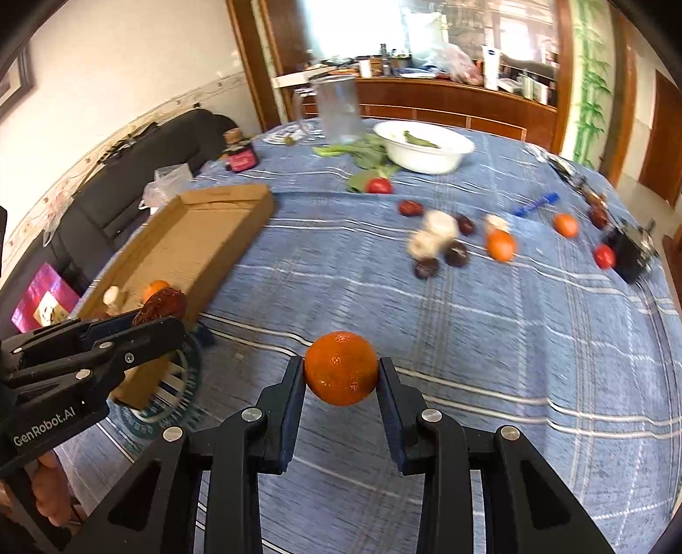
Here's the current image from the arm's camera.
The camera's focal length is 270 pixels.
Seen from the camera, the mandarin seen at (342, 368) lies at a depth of 10.1 centimetres.
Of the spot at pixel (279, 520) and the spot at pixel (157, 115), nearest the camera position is the spot at pixel (279, 520).
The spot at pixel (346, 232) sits 29.4 centimetres from the camera.
